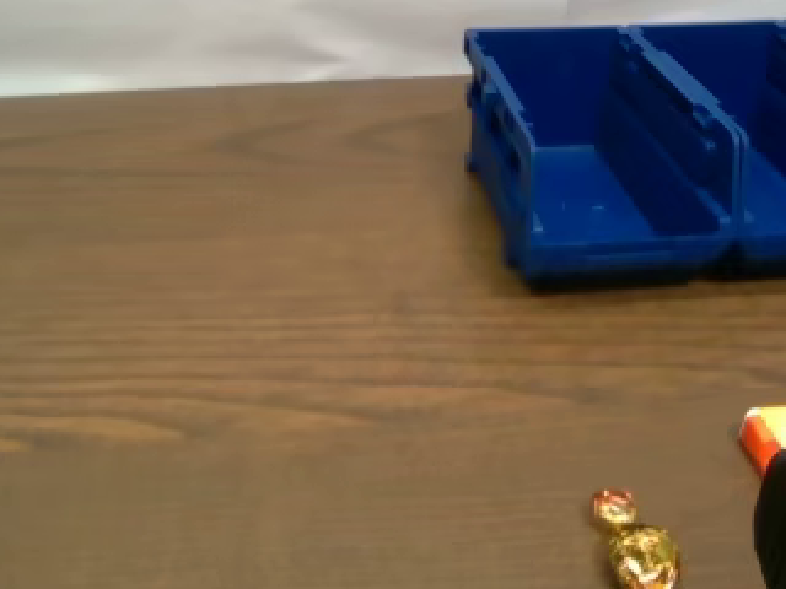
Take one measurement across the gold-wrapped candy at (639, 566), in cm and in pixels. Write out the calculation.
Actual size ≈ 2.2 cm
Edge pixels: (616, 574), (678, 553)
Size in the image = √((678 − 616)² + (574 − 553)²) = 65 px
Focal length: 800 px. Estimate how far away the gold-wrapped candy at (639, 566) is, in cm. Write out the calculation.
Depth = focal length × actual size / size in the image = 800 × 2.2 / 65 = 27.1 cm
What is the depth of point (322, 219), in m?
0.456
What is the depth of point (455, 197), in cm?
47.4
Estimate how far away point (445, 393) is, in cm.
33.9
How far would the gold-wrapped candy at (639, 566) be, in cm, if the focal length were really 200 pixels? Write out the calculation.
Depth = focal length × actual size / size in the image = 200 × 2.2 / 65 = 6.8 cm
